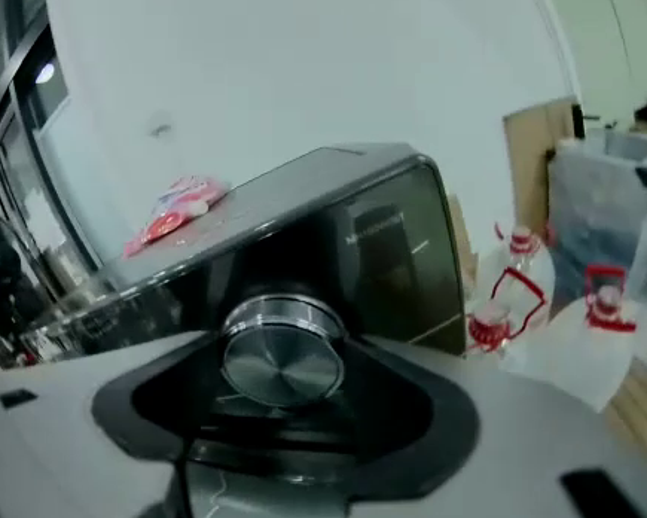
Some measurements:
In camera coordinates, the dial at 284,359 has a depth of 92 mm.
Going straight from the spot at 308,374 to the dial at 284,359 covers 14 mm.
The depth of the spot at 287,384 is 98 mm.
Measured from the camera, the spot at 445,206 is 105 mm away.
